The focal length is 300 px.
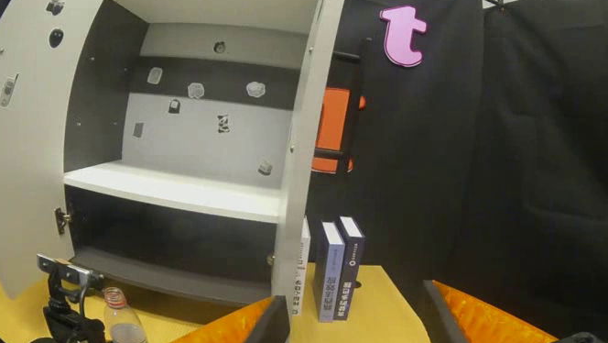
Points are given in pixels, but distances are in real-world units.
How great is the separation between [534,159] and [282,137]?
77.8cm

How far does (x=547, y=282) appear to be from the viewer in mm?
590

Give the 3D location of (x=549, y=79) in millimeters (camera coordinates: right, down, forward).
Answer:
(785, -348, 657)

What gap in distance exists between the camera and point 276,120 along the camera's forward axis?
735mm

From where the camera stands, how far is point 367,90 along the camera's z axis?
919mm

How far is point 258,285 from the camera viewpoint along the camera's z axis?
1.900ft

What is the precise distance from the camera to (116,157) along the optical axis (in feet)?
2.197

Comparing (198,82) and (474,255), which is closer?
(198,82)

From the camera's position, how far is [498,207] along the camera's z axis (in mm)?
820

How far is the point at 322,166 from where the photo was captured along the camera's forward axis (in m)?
0.920

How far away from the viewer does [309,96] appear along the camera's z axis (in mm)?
218

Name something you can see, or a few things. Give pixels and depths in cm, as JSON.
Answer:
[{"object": "bottle", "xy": [124, 325], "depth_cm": 29.0}]

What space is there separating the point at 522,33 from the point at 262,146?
1041 millimetres

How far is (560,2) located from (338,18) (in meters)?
1.073

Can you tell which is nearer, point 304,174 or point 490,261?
point 304,174

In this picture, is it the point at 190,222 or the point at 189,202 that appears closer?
the point at 189,202

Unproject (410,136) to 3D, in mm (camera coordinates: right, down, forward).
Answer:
(361, -137, 940)

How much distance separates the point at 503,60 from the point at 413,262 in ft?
3.120
